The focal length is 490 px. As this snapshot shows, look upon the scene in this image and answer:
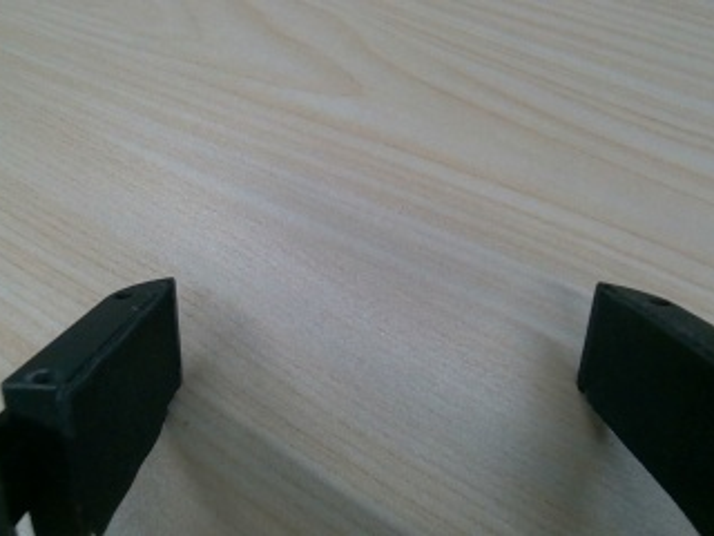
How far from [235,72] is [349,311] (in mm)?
85

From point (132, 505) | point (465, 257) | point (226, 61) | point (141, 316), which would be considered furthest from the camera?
point (226, 61)

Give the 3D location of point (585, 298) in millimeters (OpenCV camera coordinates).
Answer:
(53, 7, 115)

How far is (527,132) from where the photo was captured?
138 millimetres

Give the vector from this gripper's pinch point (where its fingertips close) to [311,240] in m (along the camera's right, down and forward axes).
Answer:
(-0.014, -0.013, 0.006)

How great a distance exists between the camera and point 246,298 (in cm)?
11.1

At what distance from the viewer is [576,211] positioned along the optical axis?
126mm

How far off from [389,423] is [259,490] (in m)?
0.028

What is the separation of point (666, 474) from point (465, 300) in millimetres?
51

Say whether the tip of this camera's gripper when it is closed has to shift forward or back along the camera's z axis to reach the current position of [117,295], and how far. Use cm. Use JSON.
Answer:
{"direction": "back", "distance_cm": 4.0}

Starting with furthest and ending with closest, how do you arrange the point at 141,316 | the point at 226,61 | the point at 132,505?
1. the point at 226,61
2. the point at 132,505
3. the point at 141,316

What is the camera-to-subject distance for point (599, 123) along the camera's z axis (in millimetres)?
141

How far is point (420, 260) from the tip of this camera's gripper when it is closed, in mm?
15

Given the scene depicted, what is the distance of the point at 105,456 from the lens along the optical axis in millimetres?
58

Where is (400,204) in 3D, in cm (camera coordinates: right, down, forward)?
(1.1, -1.6, 12.5)

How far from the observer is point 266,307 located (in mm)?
110

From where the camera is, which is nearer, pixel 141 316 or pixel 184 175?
pixel 141 316

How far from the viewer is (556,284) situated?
0.380 ft

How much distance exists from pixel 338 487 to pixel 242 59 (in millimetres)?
124

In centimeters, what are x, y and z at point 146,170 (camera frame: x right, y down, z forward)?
(-5.6, -2.6, 12.6)

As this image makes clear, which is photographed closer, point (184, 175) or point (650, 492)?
point (650, 492)

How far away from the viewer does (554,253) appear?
0.120m

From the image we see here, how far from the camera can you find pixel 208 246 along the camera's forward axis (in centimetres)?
11.6

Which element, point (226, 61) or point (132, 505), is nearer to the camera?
point (132, 505)

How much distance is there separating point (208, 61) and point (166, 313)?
102mm

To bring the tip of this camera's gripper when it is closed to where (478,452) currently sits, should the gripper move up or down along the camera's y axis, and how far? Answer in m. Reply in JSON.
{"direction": "down", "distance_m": 0.030}

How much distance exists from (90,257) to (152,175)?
2.7 centimetres
